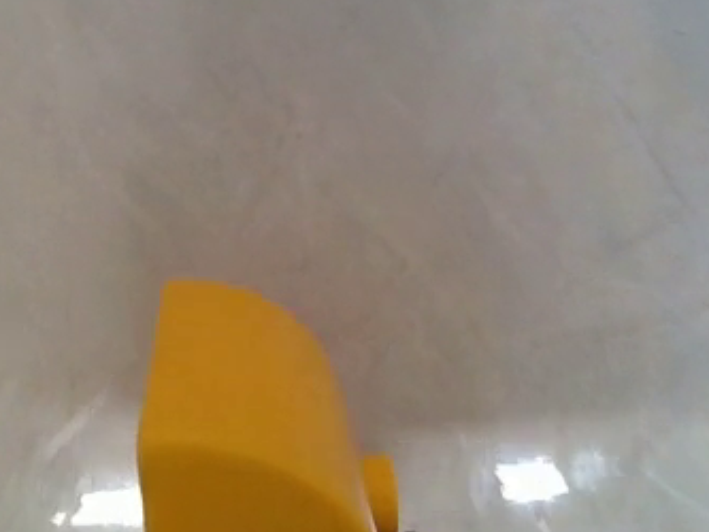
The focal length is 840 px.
Of the orange brick near 254,486 and the point at 686,462, the more remote from the camera is the point at 686,462.
The camera depth at the point at 77,262 is 10.1 centimeters.
The range from the camera to the point at 137,115 is 9.6 centimeters.
The photo places the point at 77,281 at a depth of 10.2 centimeters.
In the real scene, the point at 77,281 and the orange brick near 254,486 are separated by 5.3 centimeters, point to point.
